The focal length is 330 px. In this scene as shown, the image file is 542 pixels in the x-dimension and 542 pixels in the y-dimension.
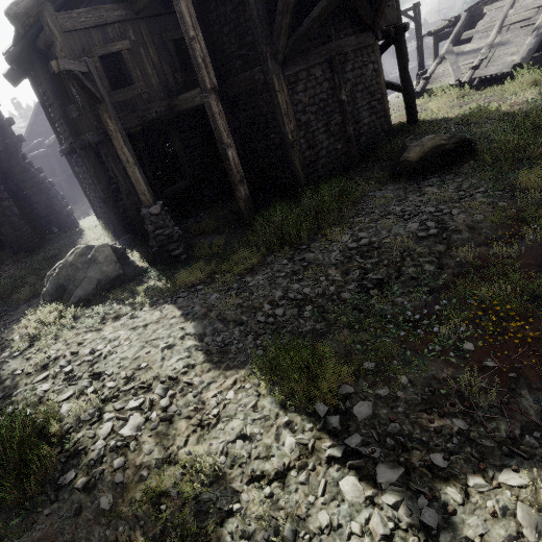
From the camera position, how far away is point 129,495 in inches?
144

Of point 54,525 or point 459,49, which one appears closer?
point 54,525

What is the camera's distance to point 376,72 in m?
12.2

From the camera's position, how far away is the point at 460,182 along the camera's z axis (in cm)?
847

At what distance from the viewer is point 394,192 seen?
914 cm

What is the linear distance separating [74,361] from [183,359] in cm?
216

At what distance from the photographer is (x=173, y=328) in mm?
6106

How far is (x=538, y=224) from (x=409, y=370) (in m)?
4.13

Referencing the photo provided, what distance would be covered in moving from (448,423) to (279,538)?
2029 millimetres

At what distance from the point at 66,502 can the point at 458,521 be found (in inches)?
152

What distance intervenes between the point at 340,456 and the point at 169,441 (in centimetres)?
203

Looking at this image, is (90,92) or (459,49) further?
(459,49)

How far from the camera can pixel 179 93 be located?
10452 millimetres

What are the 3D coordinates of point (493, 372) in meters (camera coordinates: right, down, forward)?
(2.54, 1.15, 4.05)

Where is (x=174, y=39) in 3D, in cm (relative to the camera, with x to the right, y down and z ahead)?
(-303, -728, 990)

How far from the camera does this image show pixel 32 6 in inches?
299

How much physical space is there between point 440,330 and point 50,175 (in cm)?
3302

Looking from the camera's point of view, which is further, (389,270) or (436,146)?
(436,146)

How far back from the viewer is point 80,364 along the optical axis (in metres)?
5.74

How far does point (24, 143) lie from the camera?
27.3m

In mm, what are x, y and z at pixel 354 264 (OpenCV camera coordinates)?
(1709, -155, 6979)

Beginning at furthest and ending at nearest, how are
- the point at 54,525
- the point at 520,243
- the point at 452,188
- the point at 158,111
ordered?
the point at 158,111 > the point at 452,188 > the point at 520,243 > the point at 54,525

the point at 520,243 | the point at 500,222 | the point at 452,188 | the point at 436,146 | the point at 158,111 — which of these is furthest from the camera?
the point at 158,111
